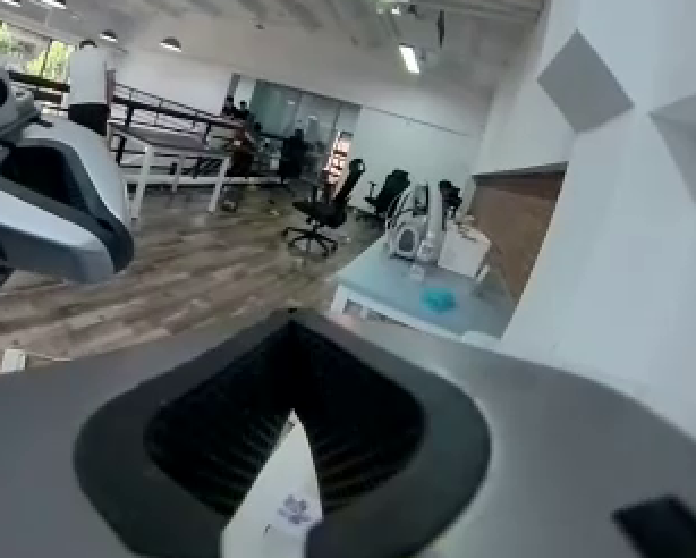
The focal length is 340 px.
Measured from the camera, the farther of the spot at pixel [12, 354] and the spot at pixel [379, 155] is the spot at pixel [379, 155].
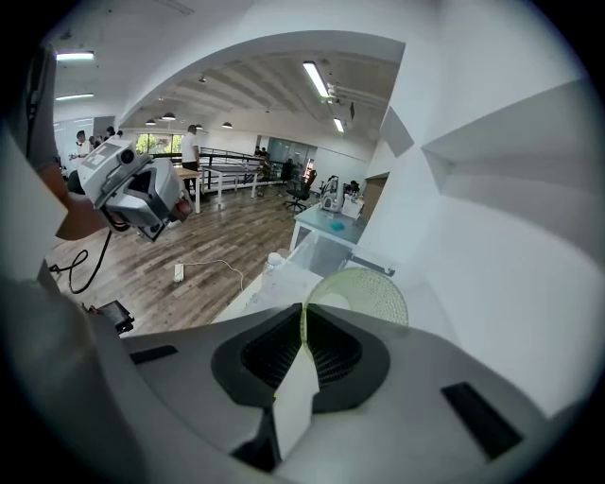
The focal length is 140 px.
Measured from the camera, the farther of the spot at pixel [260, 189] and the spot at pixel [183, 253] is the spot at pixel [260, 189].
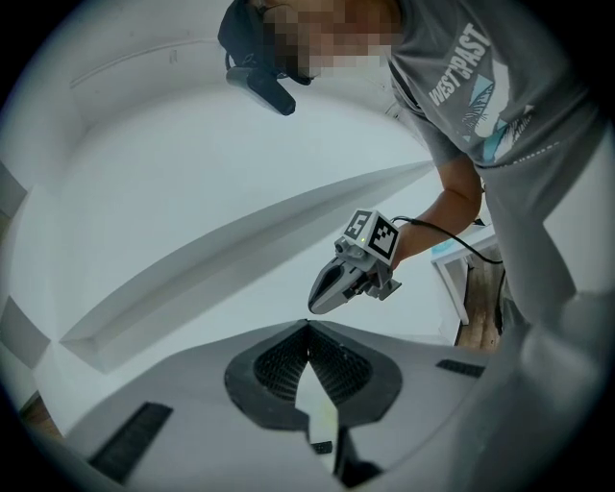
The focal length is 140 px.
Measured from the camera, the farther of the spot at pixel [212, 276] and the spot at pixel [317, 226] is the spot at pixel [317, 226].
